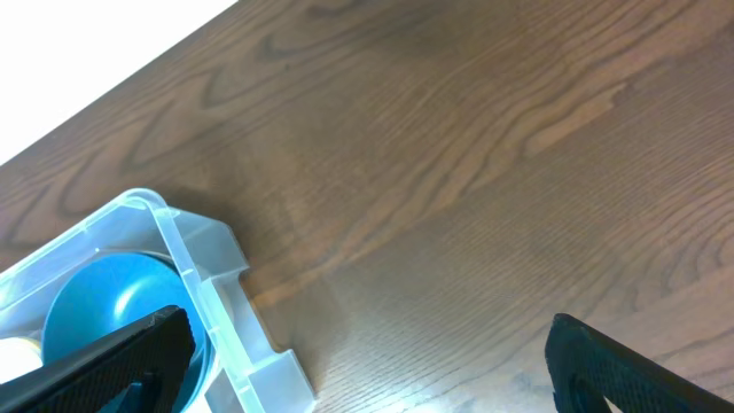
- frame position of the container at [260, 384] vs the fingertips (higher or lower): Lower
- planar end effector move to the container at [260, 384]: Left 8.6 cm, down 19.2 cm
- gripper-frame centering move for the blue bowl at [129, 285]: Left 25.1 cm, down 16.9 cm
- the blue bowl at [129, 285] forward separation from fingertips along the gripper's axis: 24.8 cm
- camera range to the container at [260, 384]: 30.7 cm
